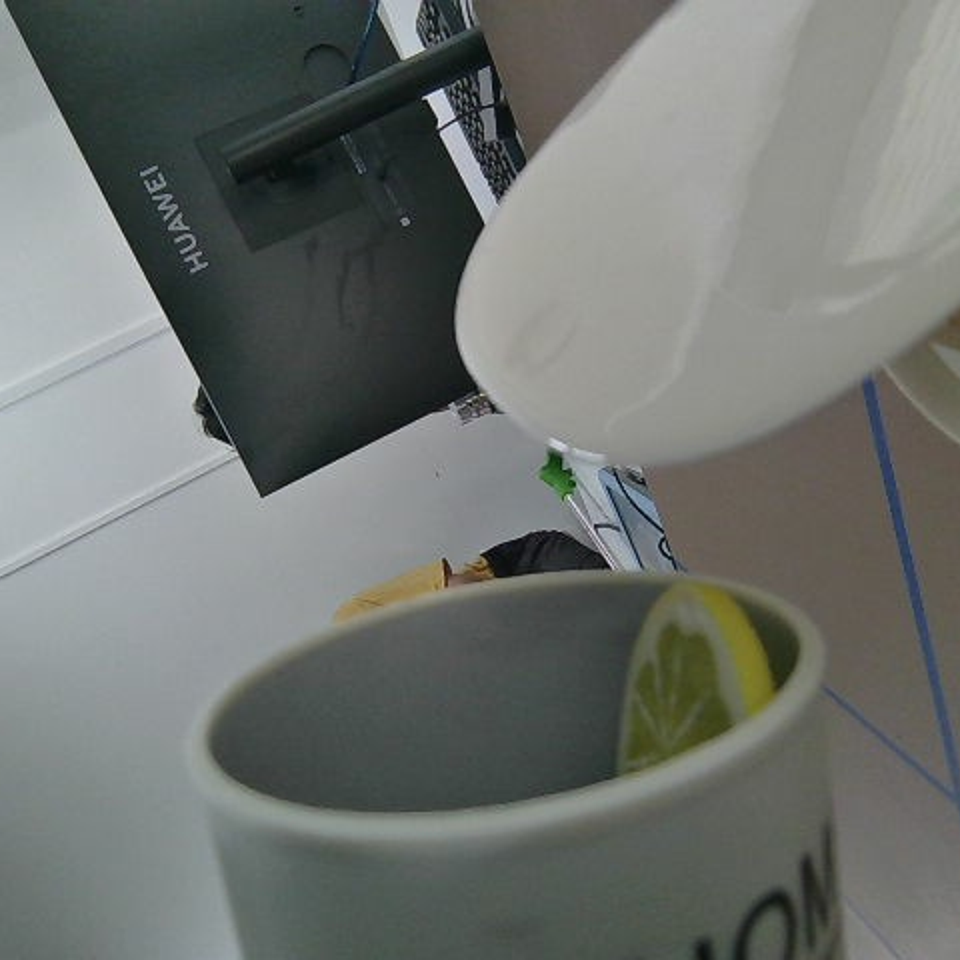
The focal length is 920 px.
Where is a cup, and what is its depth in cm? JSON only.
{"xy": [415, 799], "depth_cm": 15.6}
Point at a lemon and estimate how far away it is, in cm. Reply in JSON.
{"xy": [701, 679], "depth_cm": 13.6}
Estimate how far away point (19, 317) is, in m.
2.48
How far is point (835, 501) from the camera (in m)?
0.59
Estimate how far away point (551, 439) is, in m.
0.13
